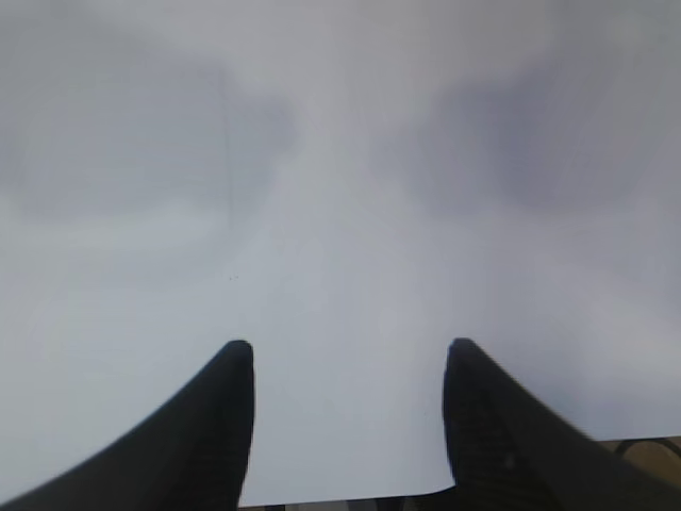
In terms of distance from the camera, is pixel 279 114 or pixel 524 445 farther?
pixel 279 114

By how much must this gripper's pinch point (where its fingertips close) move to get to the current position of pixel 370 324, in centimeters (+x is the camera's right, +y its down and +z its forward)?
(1.2, 0.9, 12.8)

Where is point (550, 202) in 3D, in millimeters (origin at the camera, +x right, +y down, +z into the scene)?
(101, -17, 253)

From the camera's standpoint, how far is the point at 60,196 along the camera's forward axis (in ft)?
0.73

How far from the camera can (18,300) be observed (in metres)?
0.23

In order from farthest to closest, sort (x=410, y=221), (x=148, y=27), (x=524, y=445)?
(x=410, y=221) → (x=148, y=27) → (x=524, y=445)

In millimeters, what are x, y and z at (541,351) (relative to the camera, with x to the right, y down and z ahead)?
(100, 57, 264)

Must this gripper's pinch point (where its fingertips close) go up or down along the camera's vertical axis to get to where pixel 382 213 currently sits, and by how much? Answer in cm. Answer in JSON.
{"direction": "up", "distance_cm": 4.3}

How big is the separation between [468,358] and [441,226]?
145 millimetres

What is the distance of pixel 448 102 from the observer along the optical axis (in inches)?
9.40

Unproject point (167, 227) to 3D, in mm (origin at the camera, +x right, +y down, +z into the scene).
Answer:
(-76, -5, 230)

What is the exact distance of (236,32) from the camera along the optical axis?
0.727 ft

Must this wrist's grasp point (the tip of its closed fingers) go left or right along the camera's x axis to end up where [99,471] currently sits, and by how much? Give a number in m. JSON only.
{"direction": "left", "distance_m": 0.034}

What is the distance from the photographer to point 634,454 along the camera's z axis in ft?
0.93

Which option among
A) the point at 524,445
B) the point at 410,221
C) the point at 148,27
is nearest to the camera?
the point at 524,445

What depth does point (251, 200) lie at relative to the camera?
23.3cm

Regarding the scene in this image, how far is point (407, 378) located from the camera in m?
0.26

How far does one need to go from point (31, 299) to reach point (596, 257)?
10.29 inches

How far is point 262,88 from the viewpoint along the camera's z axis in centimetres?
22.7

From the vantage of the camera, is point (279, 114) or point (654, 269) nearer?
point (279, 114)

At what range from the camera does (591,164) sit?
0.829 ft

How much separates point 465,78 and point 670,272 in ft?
0.48

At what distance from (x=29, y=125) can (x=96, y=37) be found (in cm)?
4.5

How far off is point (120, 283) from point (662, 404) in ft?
0.92

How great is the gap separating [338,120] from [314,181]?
2.9 cm

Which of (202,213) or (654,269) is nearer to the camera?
(202,213)

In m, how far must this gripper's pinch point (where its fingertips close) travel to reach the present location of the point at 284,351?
0.13
